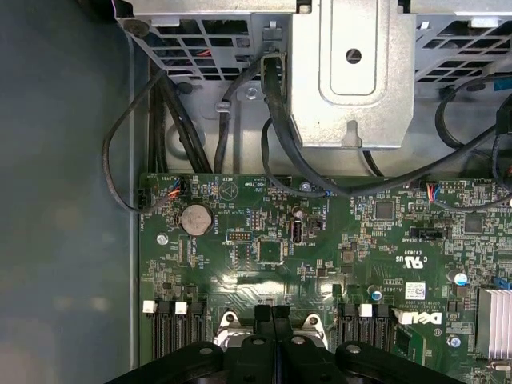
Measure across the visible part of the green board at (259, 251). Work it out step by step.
Physical size ≈ 22.7 cm
Endpoints: (140, 232), (478, 288)
Apparent size = sqrt((478 - 140)^2 + (288 - 232)^2) = 343 px
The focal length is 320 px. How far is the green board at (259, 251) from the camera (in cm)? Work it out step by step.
Depth = focal length * physical size / apparent size = 320 * 22.7 / 343 = 21.2 cm
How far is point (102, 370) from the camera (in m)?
0.174
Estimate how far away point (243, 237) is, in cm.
21.1
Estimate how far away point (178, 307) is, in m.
0.196
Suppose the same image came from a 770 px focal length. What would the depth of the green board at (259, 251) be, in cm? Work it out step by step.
Depth = focal length * physical size / apparent size = 770 * 22.7 / 343 = 51.0 cm
